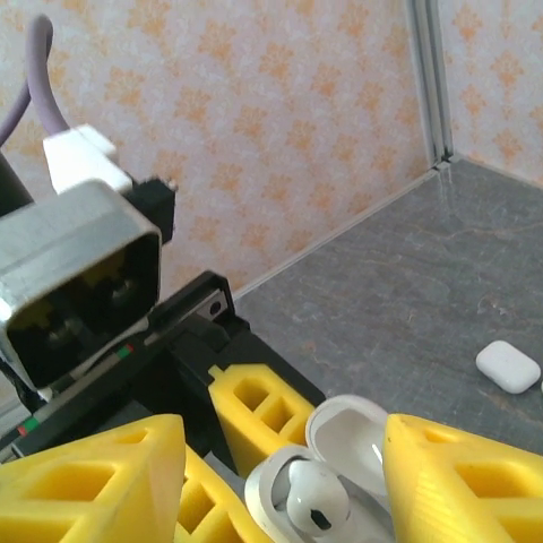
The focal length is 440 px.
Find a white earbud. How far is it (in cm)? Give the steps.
Pixel: (317, 502)
Opposite edges: (287, 498), (348, 498)
Apparent size = 348 - 287 = 61 px
Real size: about 1.5 cm
Depth = focal length * real size / apparent size = 440 * 1.5 / 61 = 10.8 cm
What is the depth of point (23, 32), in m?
0.516
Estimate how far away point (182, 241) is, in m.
0.737
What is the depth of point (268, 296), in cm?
70.7
